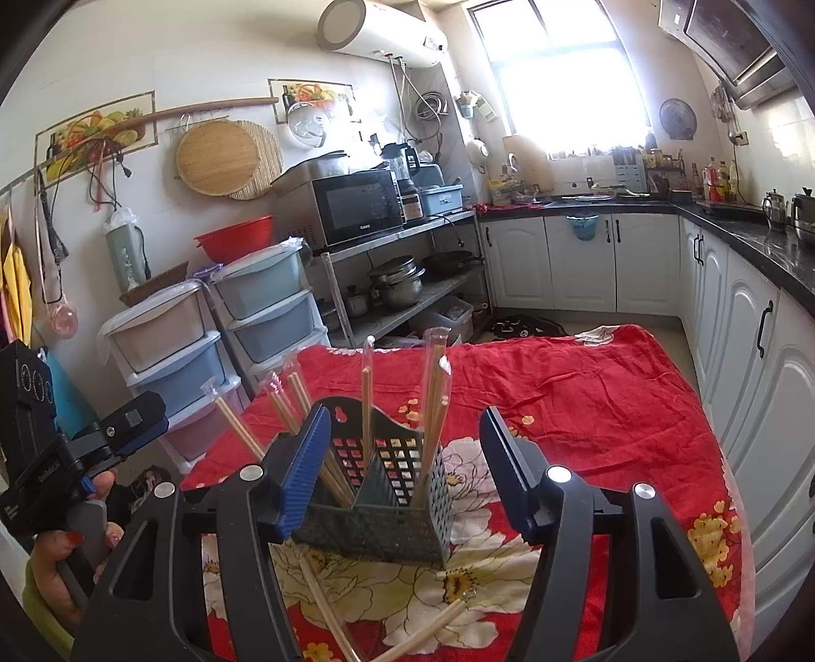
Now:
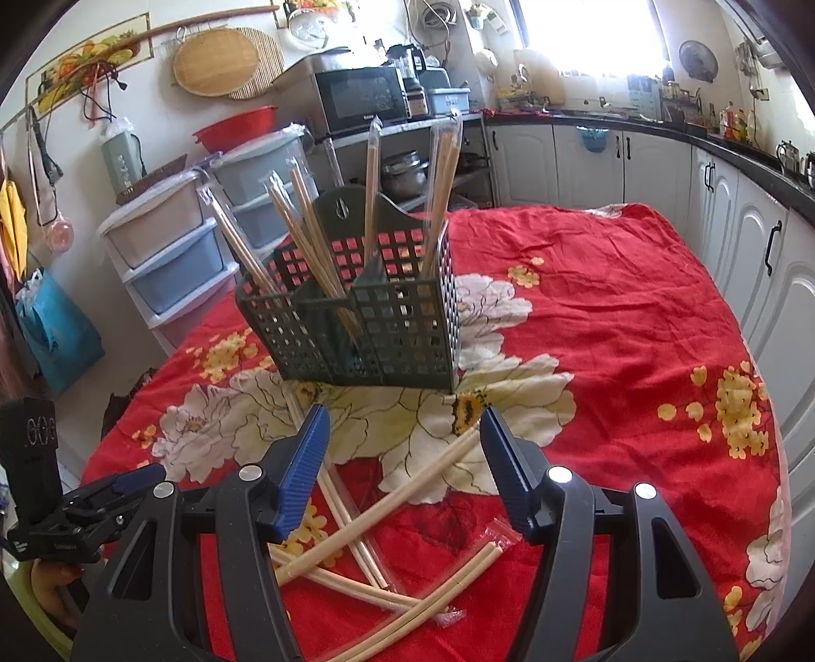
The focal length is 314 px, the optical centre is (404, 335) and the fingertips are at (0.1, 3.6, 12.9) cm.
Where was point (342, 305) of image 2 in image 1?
[346, 513]
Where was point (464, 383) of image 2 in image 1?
[454, 558]
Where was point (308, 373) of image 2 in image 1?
[317, 541]
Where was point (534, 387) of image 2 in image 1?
[514, 565]
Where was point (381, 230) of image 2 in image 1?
[378, 437]
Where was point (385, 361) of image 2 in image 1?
[386, 545]
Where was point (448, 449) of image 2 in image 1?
[439, 615]
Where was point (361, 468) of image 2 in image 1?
[368, 628]
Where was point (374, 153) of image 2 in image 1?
[369, 374]
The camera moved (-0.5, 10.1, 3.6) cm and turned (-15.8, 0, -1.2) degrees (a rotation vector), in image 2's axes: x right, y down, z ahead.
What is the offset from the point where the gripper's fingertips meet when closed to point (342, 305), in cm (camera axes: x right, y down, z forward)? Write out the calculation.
Same point in image 1: (346, 513)
Lens distortion: too large to triangulate
Depth ≈ 22.0 cm
Right of the camera ≈ -4.5 cm
Down from the camera ≈ -2.1 cm
Offset = (right, down, depth) − fingertips = (-4.5, -2.1, 22.0) − (0.1, 3.6, 12.9) = (-4.6, -5.7, 9.1) cm
Between the fingers? no
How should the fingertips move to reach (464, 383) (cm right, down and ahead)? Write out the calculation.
Same point in image 1: (454, 558)
Lens distortion: too large to triangulate
Depth ≈ 25.1 cm
Right of the camera ≈ 4.9 cm
Down from the camera ≈ 4.0 cm
Offset = (right, down, depth) − fingertips = (4.9, 4.0, 25.1) − (0.1, 3.6, 12.9) = (4.8, 0.4, 12.2) cm
Between the fingers? no
